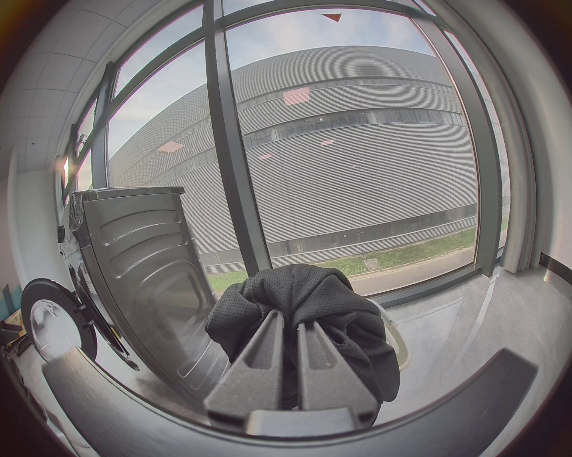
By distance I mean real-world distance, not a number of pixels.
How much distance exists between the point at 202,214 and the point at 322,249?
66.1cm

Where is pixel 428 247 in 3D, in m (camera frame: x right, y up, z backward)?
(0.804, -0.106, -0.679)

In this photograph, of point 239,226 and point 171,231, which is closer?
point 171,231

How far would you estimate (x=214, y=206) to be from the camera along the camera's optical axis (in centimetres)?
74.3

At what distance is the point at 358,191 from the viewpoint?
668 millimetres

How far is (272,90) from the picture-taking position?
60.8cm

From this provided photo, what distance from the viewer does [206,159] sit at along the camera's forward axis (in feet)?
2.35

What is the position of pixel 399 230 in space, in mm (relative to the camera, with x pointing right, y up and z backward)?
(590, -11, -697)

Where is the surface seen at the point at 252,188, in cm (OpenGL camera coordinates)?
(-16.1, 19.1, -71.3)

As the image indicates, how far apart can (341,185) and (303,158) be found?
0.21 metres

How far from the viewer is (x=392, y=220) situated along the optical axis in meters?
0.68

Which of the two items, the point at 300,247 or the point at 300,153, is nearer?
the point at 300,153

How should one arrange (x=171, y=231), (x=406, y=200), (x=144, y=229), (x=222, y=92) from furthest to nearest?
(x=406, y=200)
(x=222, y=92)
(x=171, y=231)
(x=144, y=229)

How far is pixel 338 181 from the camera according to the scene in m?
0.67

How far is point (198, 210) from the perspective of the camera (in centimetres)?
77.3

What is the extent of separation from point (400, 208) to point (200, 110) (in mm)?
1201

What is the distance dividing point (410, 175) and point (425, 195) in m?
0.14

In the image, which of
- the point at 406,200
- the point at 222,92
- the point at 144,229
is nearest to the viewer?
the point at 144,229

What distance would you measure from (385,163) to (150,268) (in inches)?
36.86

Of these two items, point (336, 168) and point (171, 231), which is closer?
point (171, 231)

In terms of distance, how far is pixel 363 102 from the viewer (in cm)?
55.0

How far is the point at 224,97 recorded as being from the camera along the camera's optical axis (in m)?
0.54

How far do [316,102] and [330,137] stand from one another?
187 millimetres
